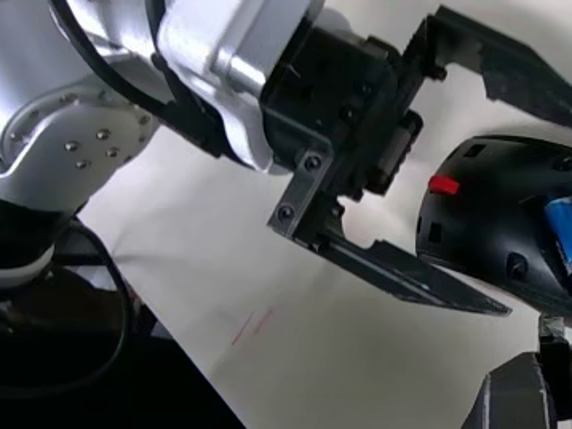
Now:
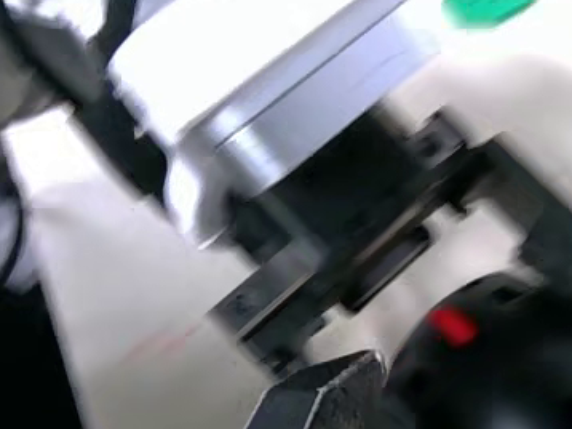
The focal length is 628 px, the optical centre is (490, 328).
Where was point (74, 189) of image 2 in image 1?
[139, 223]
